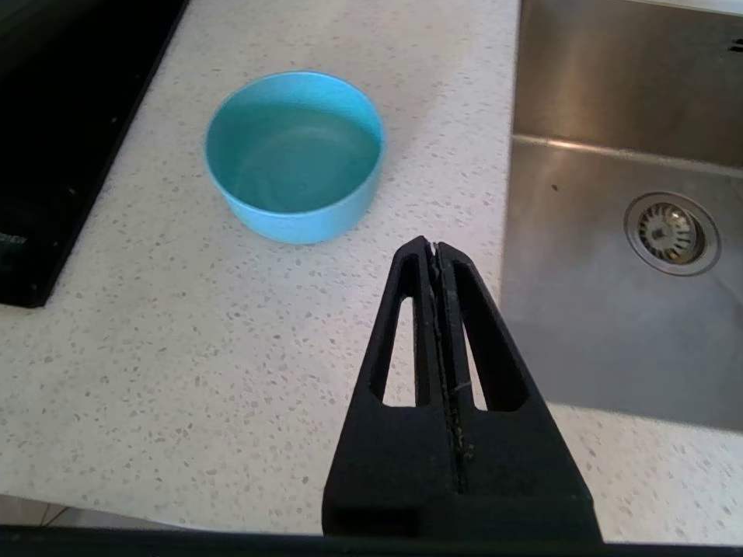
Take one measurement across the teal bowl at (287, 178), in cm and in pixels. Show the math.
Real size ~ 12.0 cm
Edge pixels: (274, 239), (310, 71)
Size in the image = sqrt((310 - 274)**2 + (239 - 71)**2) = 172 px
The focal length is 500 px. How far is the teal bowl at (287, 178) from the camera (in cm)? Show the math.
Distance = focal length * real size / size in the image = 500 * 12.0 / 172 = 34.9 cm
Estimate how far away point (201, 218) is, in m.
0.37
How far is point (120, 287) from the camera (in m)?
0.34
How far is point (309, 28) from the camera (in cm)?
45.5
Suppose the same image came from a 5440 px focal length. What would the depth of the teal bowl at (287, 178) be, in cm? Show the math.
Distance = focal length * real size / size in the image = 5440 * 12.0 / 172 = 379.5 cm
